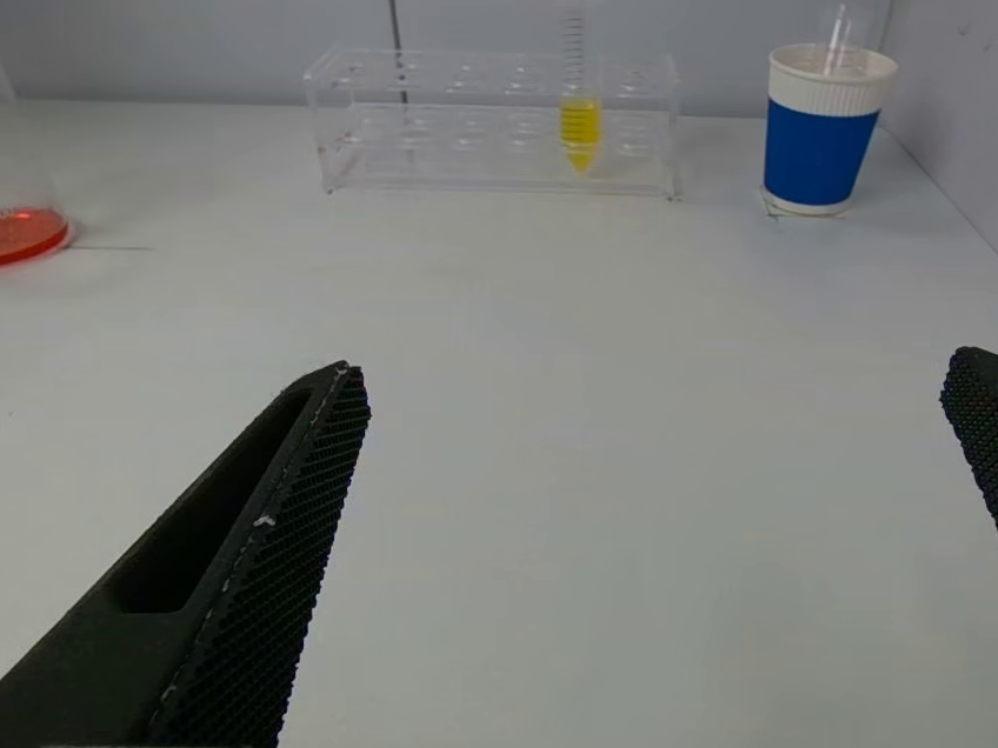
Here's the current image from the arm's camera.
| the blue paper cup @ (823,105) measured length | 9.0 centimetres |
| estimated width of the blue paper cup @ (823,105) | 6.3 centimetres |
